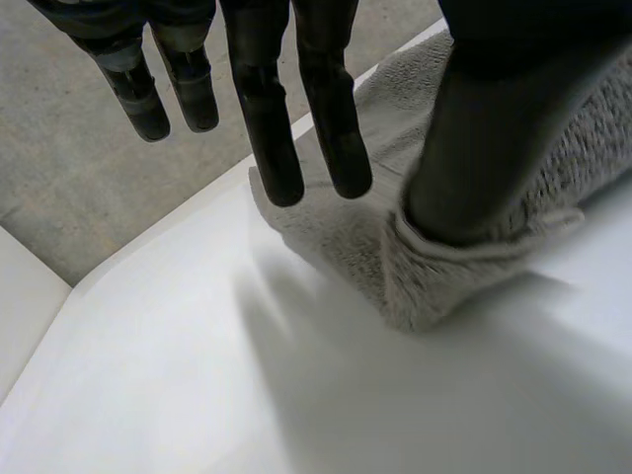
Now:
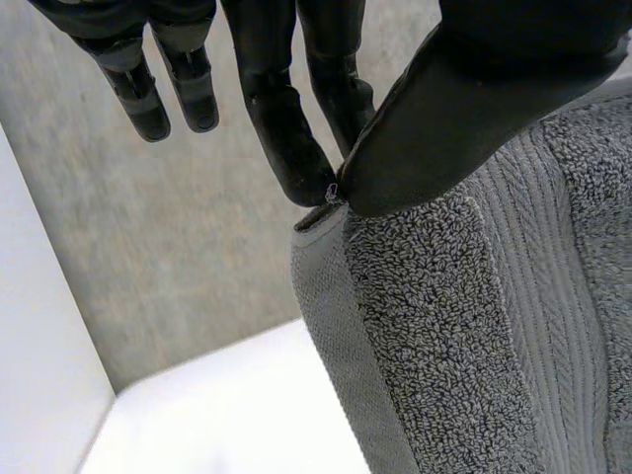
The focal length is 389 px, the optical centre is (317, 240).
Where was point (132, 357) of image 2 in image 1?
[76, 248]
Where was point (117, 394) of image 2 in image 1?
[73, 287]
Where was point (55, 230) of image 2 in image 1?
out of view
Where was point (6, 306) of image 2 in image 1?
out of view
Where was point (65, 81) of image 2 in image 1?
out of view
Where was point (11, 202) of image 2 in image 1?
out of view
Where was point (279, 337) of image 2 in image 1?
[221, 184]
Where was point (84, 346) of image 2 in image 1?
[8, 246]
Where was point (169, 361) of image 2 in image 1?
[117, 243]
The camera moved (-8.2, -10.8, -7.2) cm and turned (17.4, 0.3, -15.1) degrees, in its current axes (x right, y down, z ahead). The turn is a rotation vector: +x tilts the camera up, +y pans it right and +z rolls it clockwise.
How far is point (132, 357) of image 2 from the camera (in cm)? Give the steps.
In image 1: (76, 248)
Lens distortion: small
Corrected for the turn = (76, 248) rotated by (-17.4, -0.3, 15.1) degrees = (57, 302)
Parallax in x = 57 - 132 = -75 px
Pixels from centre = 57 - 317 = -260 px
Depth = (focal length * move right - pixels from centre * move ahead) / parallax = (389 * (-8.2) - (-260) * (-7.2)) / (-75) = (-3189.8 - 1872) / (-75) = -5061.8 / (-75) = 67.5 cm
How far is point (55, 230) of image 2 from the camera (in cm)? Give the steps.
In image 1: out of view, so can't triangulate
Depth by eye ~ 61.6 cm
